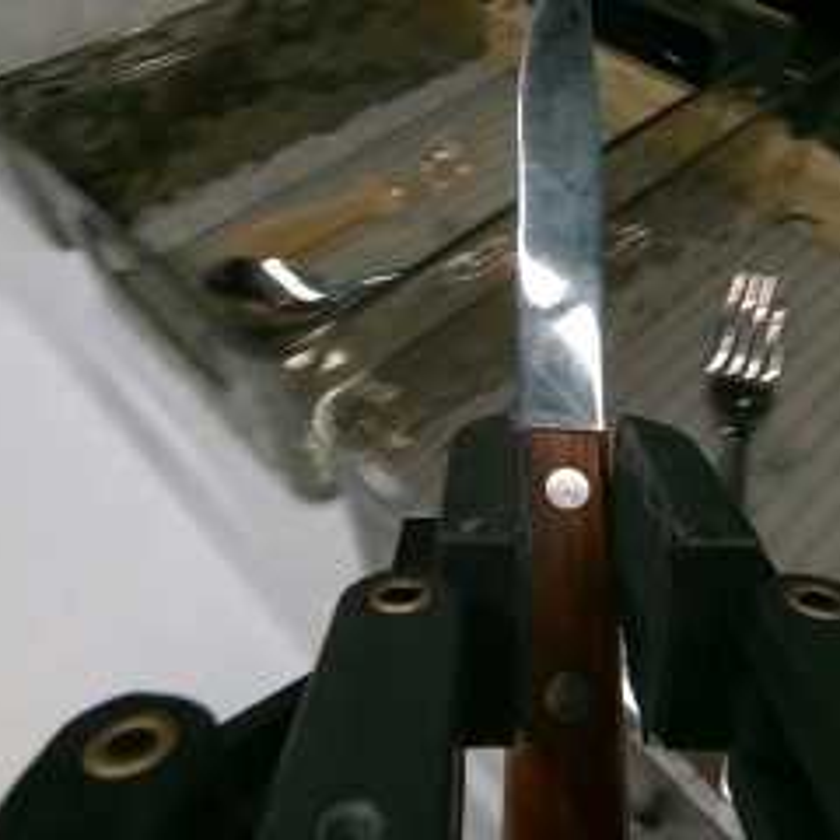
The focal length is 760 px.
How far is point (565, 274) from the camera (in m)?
0.10
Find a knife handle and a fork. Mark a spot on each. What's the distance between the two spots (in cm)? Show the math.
Knife handle: pixel (565, 764), depth ≈ 8.4 cm
Fork: pixel (743, 365), depth ≈ 28.7 cm
Gap across the image ≈ 10.5 cm
Depth gap = 28.7 − 8.4 = 20.3 cm
Distance = √(gap across the image² + depth gap²) = √(10.5² + 20.3²) = 22.9 cm
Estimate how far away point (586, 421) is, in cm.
9.7
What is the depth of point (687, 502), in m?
0.08
